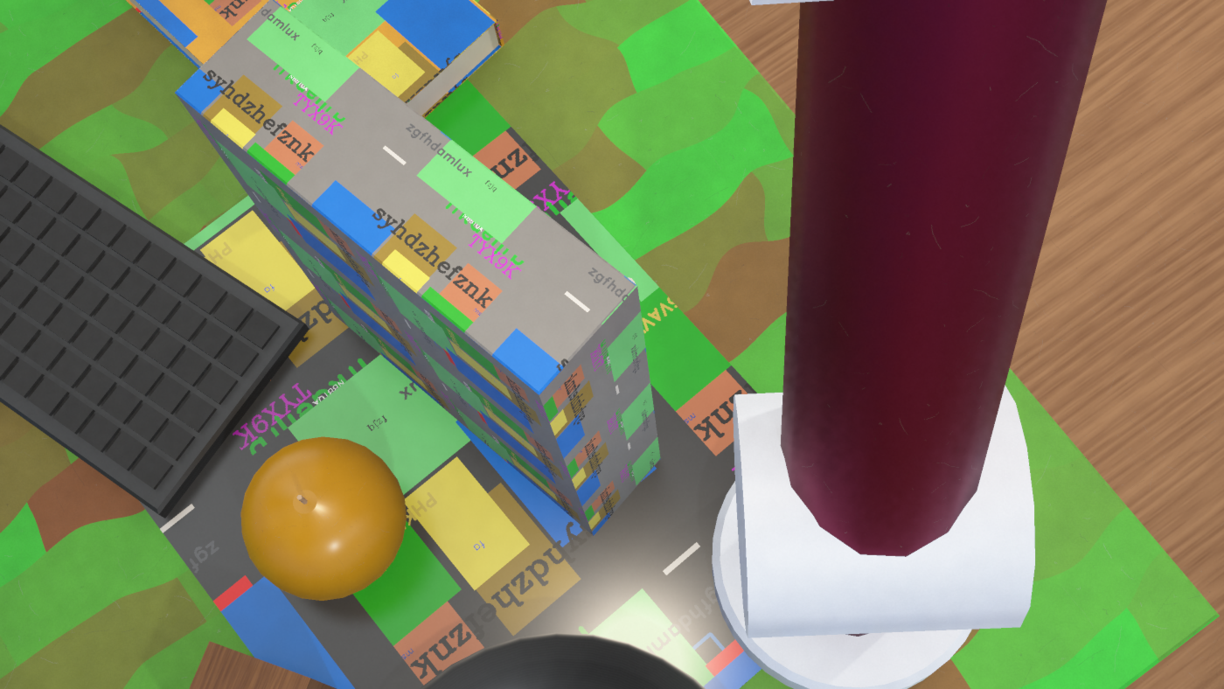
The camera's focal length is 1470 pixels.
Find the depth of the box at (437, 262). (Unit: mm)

approximately 555 mm

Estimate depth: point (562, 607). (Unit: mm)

approximately 776 mm

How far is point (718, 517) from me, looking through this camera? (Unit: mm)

approximately 755 mm

